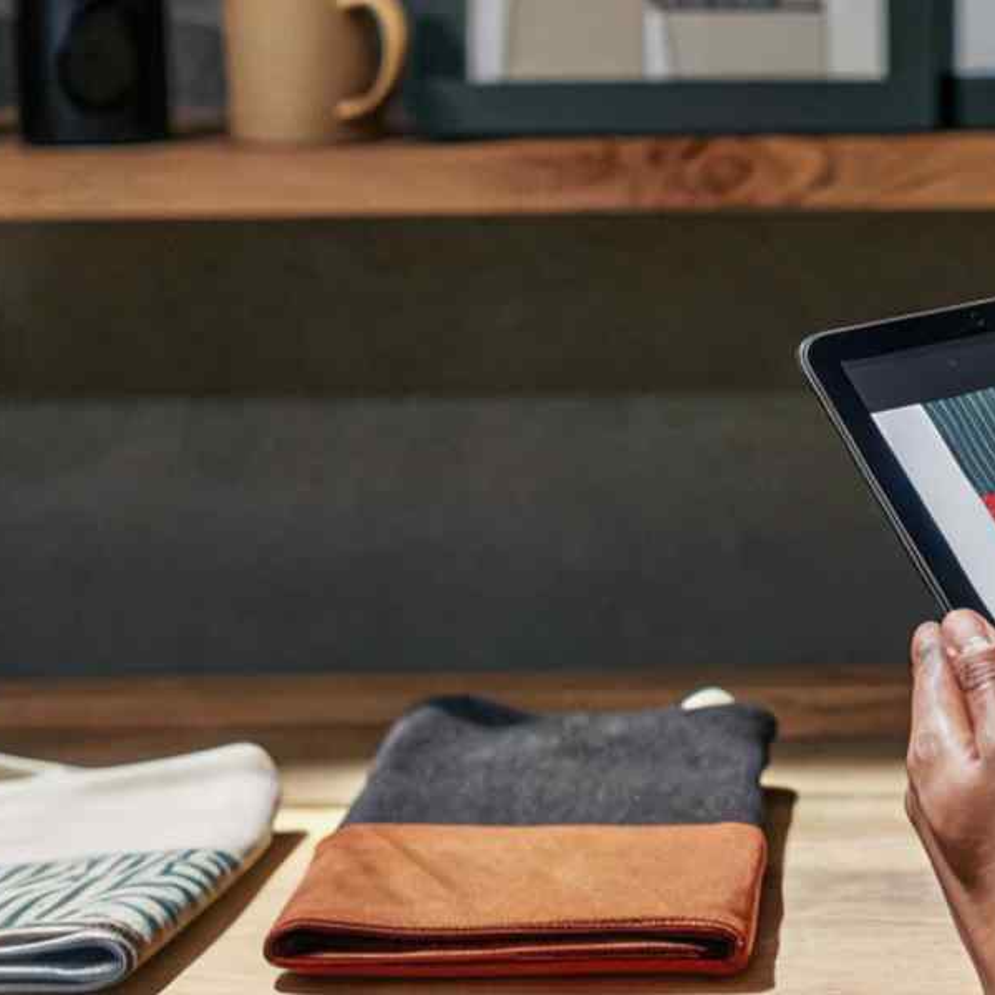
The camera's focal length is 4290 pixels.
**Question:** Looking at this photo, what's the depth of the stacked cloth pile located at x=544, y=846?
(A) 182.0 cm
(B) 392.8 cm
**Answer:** (A) 182.0 cm

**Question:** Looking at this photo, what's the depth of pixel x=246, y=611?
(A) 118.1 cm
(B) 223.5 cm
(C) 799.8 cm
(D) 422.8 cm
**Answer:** (B) 223.5 cm

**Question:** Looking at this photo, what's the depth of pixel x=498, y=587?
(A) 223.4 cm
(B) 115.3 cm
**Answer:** (A) 223.4 cm

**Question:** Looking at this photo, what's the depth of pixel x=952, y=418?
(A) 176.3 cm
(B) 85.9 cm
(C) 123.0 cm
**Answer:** (A) 176.3 cm

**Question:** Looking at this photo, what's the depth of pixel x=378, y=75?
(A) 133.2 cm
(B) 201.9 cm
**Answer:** (B) 201.9 cm

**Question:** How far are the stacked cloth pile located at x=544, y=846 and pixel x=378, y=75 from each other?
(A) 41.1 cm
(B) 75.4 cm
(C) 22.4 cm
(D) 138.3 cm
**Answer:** (A) 41.1 cm

